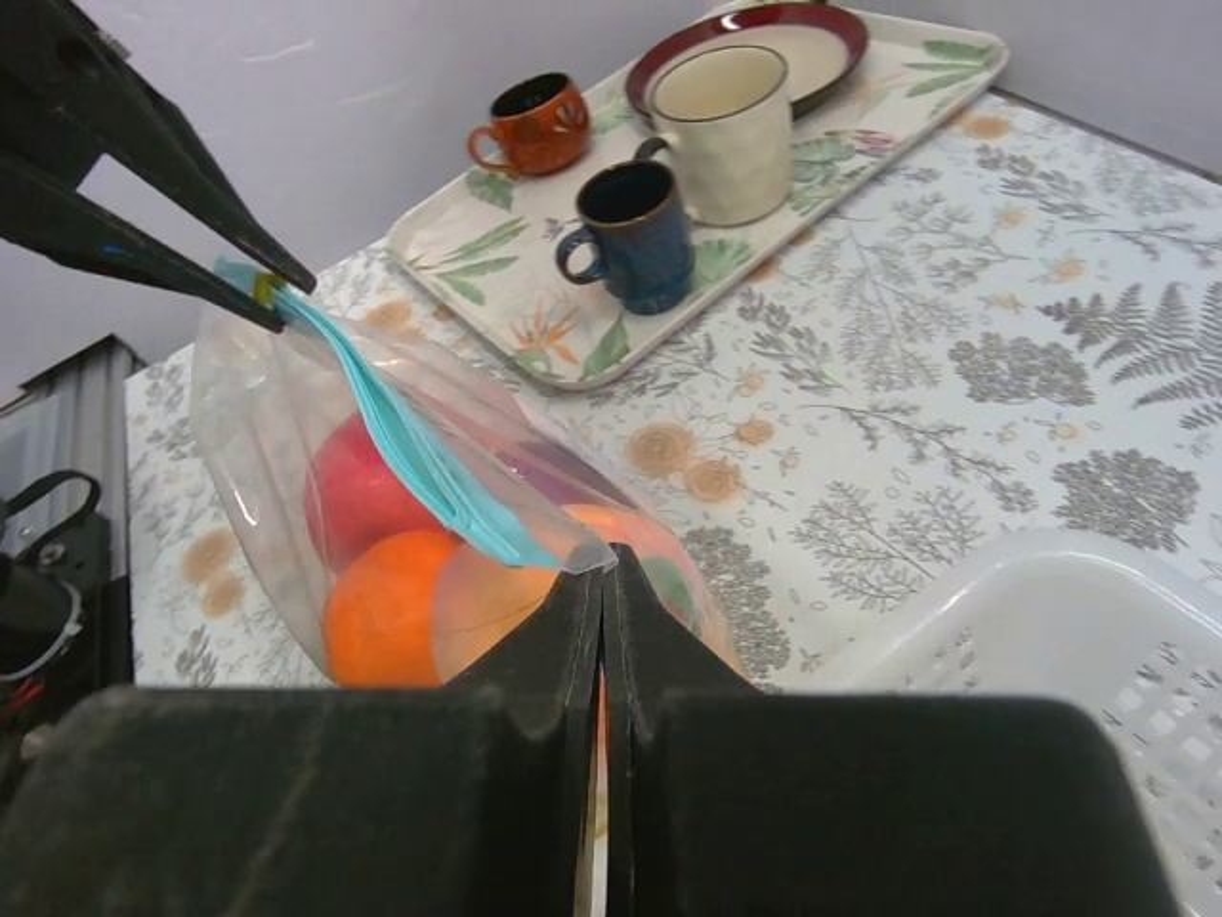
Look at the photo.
Give me the direct distance from the plate at column 821, row 39 to the floral tray at column 478, row 243. Report lengths in centimeters. Leave out the unit. Answer: 34.3
How wide do my fingers need to spread to hold the dark blue mug at column 631, row 209? Report lengths in centimeters. Leave out the unit. Answer: 7.7
Please identify which of the plate at column 821, row 39 and the dark blue mug at column 631, row 209 is nearest the camera. Answer: dark blue mug
